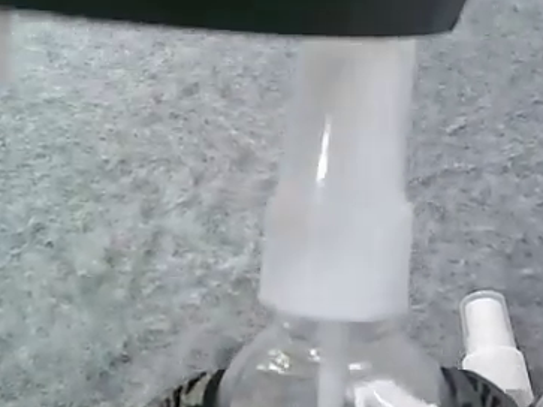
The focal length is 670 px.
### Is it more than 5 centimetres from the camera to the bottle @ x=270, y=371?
Yes

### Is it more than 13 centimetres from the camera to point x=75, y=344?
Yes

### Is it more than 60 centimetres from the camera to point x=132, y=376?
No

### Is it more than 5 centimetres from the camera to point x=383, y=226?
Yes

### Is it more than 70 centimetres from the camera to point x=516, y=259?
No

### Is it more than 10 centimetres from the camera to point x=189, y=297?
Yes

